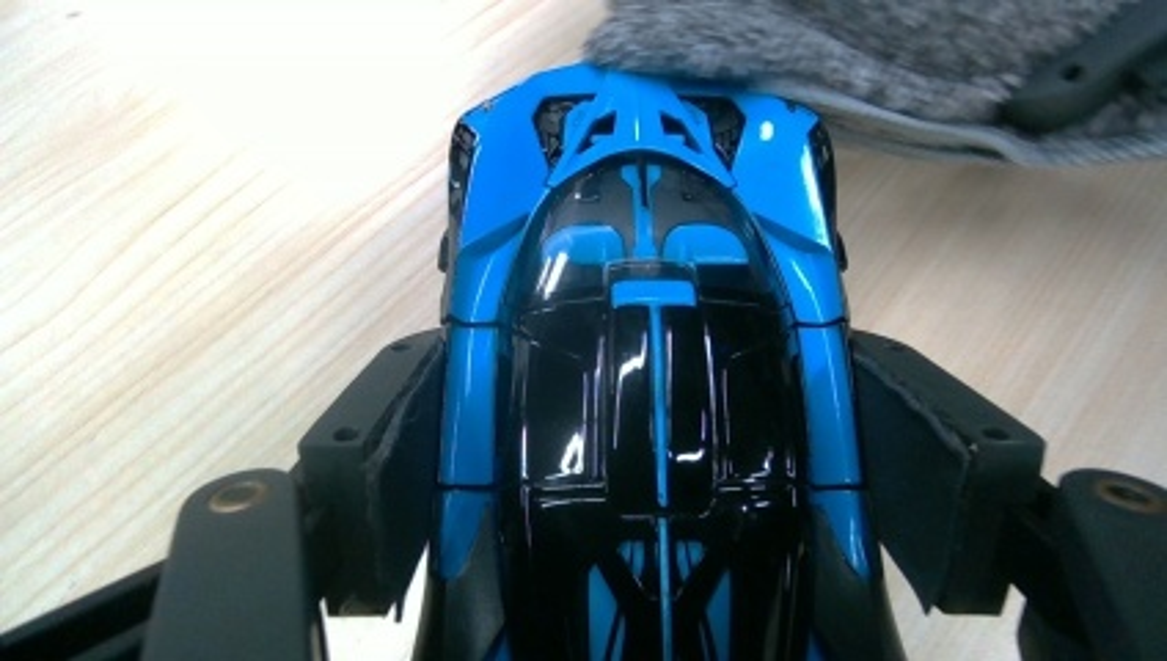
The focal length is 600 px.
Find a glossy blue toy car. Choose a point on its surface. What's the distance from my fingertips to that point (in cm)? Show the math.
Where the fingertips would meet: pixel (634, 370), depth ≈ 11.4 cm
Glossy blue toy car: pixel (653, 505), depth ≈ 6.7 cm
Ahead = object depth - fingertip depth = 6.7 - 11.4 = -4.7 cm
Right of the fingertips ≈ -0.2 cm
Down from the fingertips ≈ 1.2 cm
Straight-line distance = sqrt(ahead^2 + right^2 + down^2) = sqrt((-4.7)^2 + (-0.2)^2 + 1.2^2) = 4.9 cm
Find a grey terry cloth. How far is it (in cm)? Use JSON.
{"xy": [906, 67], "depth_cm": 12.1}
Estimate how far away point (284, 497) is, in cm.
6.1
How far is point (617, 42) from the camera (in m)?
0.10
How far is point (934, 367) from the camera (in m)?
0.08
